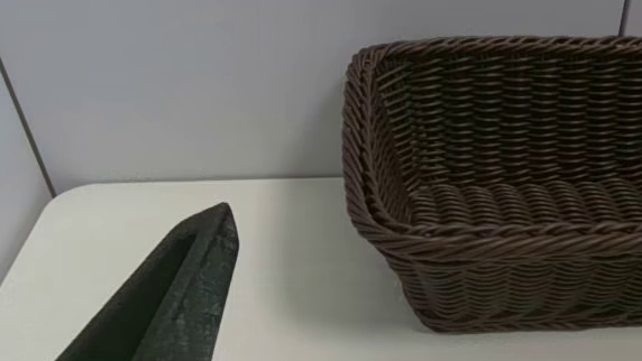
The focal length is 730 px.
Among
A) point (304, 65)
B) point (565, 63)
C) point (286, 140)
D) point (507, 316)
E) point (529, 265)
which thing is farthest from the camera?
point (286, 140)

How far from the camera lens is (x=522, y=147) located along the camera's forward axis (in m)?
0.49

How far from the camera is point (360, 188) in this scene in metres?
0.36

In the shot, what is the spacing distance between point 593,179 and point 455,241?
0.733ft

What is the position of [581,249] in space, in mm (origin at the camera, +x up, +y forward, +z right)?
(-31, 313, 118)

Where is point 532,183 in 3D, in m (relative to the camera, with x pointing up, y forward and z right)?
(-0.002, 0.501, 0.151)

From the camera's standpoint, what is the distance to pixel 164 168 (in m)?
0.55

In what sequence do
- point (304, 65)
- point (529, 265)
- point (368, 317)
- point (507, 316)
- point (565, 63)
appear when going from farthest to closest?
point (304, 65)
point (565, 63)
point (368, 317)
point (507, 316)
point (529, 265)

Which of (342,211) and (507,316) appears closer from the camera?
(507,316)

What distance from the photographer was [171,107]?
1.713 ft

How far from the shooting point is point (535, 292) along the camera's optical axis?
36.3 cm

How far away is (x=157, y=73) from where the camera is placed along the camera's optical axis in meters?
0.51

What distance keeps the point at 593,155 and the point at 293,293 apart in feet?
0.75

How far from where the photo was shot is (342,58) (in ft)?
1.61

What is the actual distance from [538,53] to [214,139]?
23.2 cm

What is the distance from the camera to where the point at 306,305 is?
438 millimetres

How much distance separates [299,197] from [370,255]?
0.274 ft

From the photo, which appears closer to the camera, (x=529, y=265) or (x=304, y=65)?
(x=529, y=265)

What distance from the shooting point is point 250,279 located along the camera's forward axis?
0.46m

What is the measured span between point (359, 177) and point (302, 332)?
0.11 meters

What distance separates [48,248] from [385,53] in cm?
25.5

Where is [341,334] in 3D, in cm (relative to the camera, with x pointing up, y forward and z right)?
(-8.9, 41.6, 1.3)
